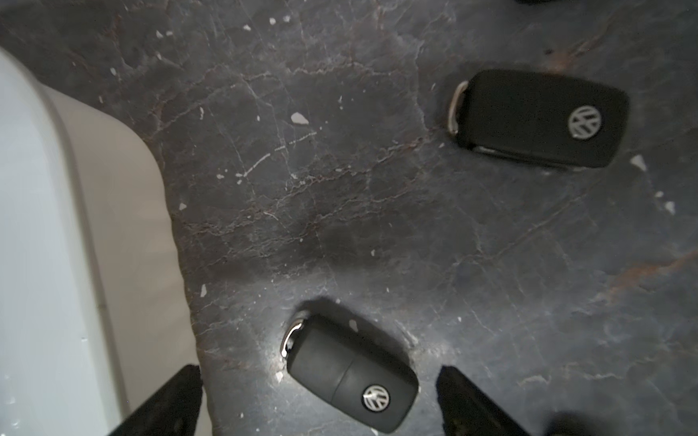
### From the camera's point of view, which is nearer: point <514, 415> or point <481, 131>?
point <481, 131>

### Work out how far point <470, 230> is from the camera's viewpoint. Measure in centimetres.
14.1

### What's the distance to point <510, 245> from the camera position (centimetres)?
14.2

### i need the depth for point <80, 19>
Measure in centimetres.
13.1

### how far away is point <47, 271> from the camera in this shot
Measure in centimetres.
13.6

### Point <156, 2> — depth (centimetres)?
13.1

